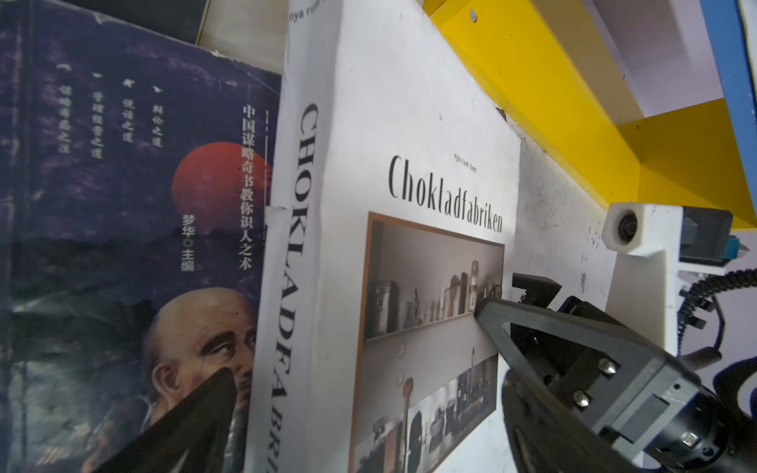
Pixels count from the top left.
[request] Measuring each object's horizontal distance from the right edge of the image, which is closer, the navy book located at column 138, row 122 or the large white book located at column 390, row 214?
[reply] the large white book
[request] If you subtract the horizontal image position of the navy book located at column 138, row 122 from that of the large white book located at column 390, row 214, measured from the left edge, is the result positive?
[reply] yes
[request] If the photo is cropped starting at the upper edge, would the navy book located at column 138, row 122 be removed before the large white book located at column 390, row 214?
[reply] yes
